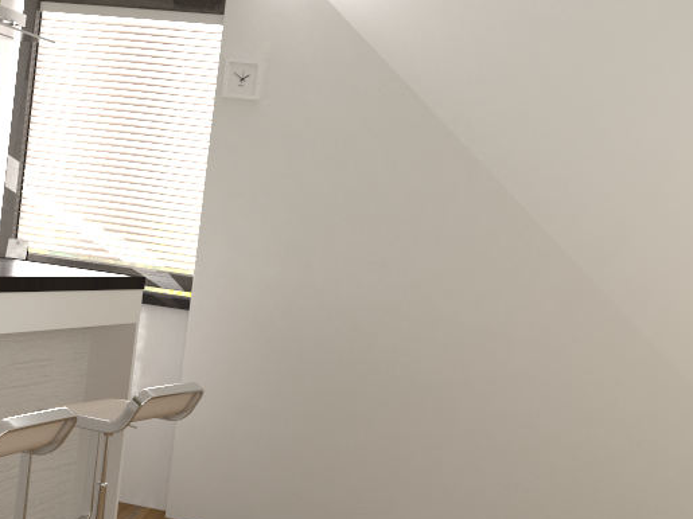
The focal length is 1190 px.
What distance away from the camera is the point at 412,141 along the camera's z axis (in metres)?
5.23

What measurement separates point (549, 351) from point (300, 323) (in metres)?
1.12

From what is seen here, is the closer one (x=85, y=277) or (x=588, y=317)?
(x=85, y=277)

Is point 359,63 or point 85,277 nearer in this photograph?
point 85,277

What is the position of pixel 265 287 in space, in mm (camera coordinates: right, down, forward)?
(-366, 126, 5420)

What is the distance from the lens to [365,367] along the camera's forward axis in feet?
17.3

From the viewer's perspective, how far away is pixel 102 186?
5996 millimetres

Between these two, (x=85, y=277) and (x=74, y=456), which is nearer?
(x=85, y=277)

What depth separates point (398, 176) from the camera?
5244mm

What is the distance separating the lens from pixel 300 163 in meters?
5.38

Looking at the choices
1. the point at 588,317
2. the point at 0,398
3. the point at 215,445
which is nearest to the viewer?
the point at 0,398

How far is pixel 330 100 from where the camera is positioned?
5.34 m

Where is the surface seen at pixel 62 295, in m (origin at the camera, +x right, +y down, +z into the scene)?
(-1.04, 0.13, 4.41)

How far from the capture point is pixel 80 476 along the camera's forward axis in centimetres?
507

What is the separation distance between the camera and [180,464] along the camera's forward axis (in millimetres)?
5526

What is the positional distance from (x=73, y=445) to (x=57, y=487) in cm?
19

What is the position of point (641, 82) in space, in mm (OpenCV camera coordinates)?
(1223, -733, 4947)

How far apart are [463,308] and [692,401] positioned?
103cm

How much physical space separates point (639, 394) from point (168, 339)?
2.20 meters

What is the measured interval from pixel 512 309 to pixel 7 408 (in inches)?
82.6

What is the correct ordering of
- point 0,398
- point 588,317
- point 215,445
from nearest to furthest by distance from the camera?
point 0,398 → point 588,317 → point 215,445

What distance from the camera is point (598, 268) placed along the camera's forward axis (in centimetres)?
499

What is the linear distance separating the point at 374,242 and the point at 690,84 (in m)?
1.49
